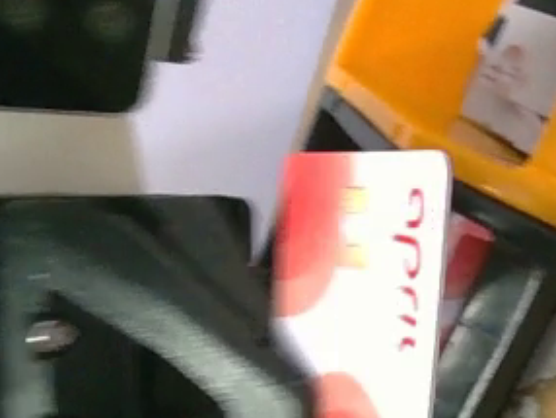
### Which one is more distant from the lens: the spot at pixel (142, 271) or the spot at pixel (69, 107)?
spot at pixel (69, 107)

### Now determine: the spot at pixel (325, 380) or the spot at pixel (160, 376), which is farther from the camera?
spot at pixel (160, 376)

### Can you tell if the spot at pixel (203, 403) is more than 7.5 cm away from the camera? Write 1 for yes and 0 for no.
1

